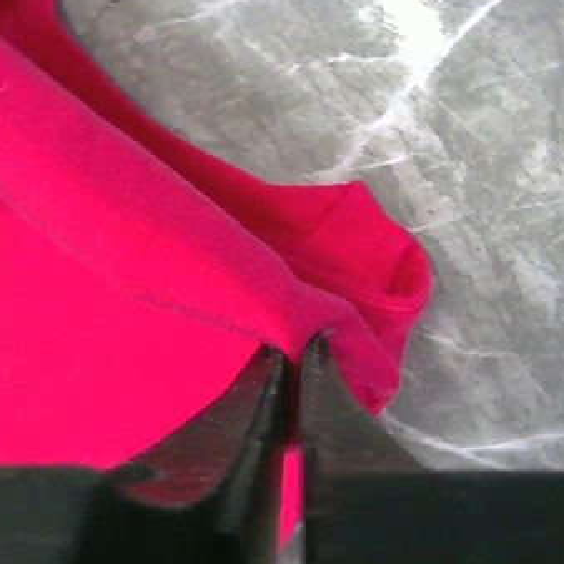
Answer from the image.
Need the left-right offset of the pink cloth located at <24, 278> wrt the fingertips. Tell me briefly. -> Approximately 9.6 cm left.
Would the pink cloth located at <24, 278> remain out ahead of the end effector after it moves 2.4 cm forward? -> Yes
